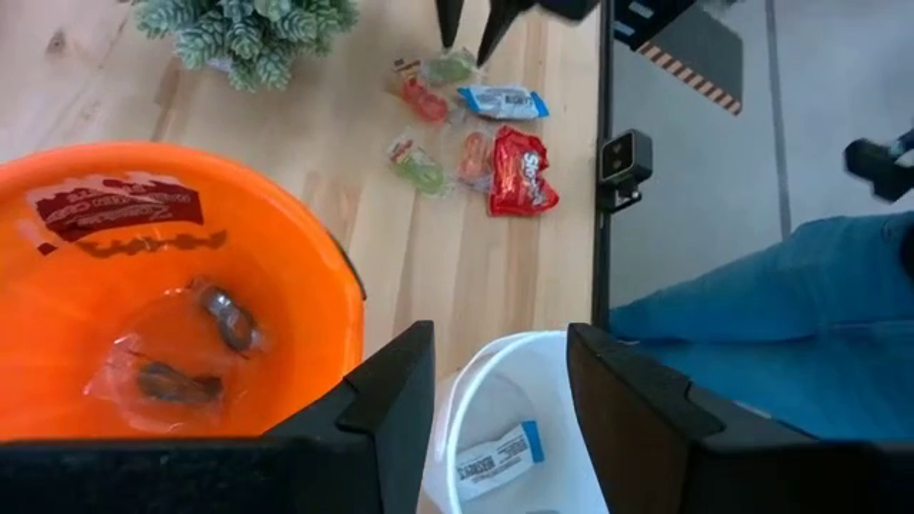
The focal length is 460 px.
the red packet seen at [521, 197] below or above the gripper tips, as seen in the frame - above
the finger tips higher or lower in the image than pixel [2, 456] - higher
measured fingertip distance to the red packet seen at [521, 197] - 320 mm
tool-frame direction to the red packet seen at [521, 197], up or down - down
